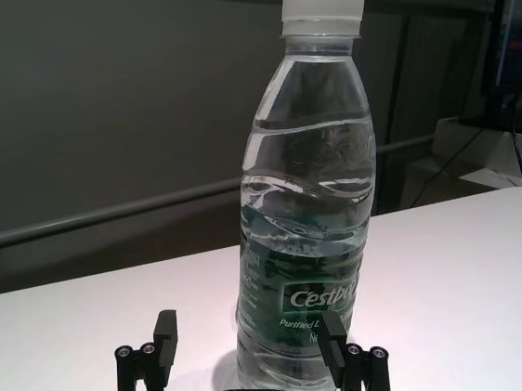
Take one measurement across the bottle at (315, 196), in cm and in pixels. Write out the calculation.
Physical size ≈ 5.5 cm
Opposite edges: (242, 190), (371, 201)
Size in the image = √((371 - 242)² + (201 - 190)²) = 129 px
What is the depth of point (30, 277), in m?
0.800
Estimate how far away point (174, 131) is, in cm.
83.3
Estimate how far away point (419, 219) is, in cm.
49.0
